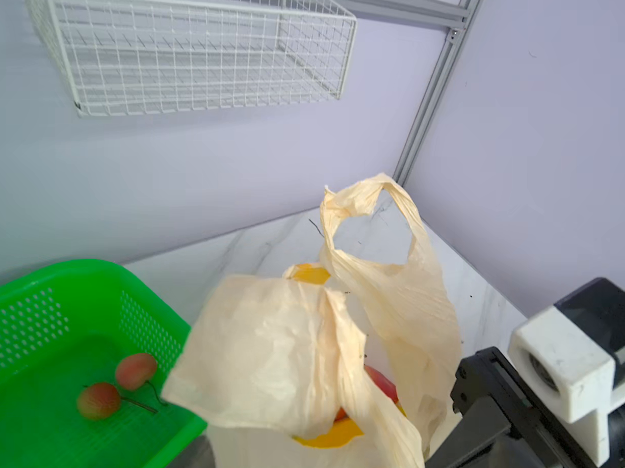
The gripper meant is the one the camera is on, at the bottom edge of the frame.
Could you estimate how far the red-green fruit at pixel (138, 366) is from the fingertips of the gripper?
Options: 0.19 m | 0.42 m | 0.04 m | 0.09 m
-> 0.42 m
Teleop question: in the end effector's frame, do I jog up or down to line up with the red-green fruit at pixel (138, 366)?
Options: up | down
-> down
